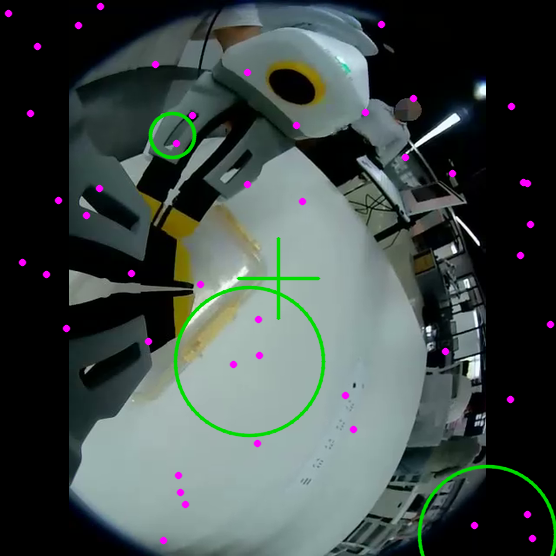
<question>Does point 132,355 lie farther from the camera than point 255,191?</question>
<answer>Nope.</answer>
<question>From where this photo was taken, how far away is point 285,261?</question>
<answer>~30 cm.</answer>
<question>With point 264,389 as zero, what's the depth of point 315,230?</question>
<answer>~17 cm.</answer>
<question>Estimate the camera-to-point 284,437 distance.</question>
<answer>~19 cm.</answer>
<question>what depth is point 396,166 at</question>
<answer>~344 cm.</answer>
